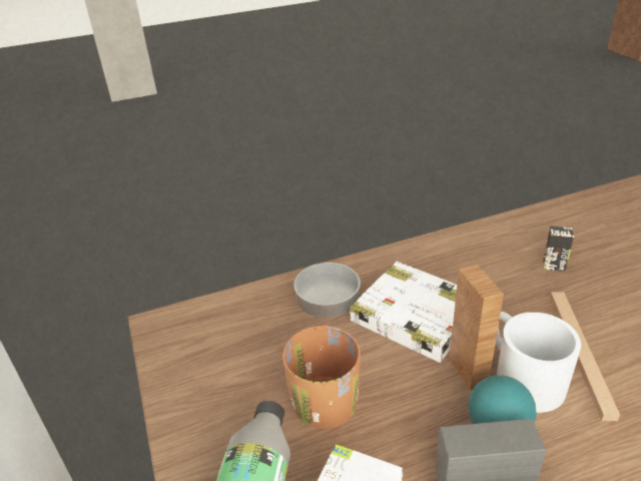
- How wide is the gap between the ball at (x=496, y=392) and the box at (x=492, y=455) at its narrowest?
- 0.6 cm
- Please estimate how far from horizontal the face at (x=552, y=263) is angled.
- 90°
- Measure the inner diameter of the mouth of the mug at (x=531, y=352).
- 6.8 cm
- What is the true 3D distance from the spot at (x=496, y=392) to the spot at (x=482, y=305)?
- 8.6 cm
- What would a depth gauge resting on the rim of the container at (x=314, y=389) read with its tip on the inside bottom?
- 7.5 cm
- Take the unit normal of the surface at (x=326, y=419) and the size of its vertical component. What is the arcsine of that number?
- 6°
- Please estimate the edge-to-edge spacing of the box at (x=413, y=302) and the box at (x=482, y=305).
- 0.6 cm
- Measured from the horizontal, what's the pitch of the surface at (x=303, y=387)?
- 89°
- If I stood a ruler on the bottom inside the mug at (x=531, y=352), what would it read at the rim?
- 7.2 cm
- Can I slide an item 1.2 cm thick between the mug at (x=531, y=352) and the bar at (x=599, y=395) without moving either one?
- yes
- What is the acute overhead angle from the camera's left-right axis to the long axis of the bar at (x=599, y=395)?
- 88°
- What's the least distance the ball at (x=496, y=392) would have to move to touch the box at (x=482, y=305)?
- 2.1 cm
